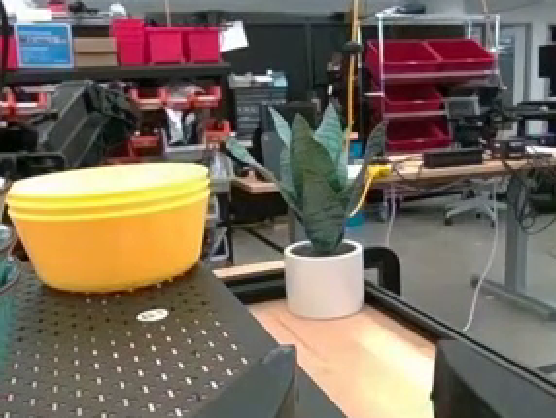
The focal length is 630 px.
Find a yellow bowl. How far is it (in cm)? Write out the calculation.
Location: (121, 249)
Edges: (28, 254), (200, 237)
Apparent size = √((200 - 28)² + (254 - 237)²) = 173 px
Real size ≈ 9.7 cm
Depth = focal length · real size / apparent size = 630 · 9.7 / 173 = 35.3 cm
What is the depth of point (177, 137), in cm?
259.2
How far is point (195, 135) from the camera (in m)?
2.64
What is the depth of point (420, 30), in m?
5.90
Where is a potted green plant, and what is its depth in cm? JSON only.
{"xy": [323, 259], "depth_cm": 72.5}
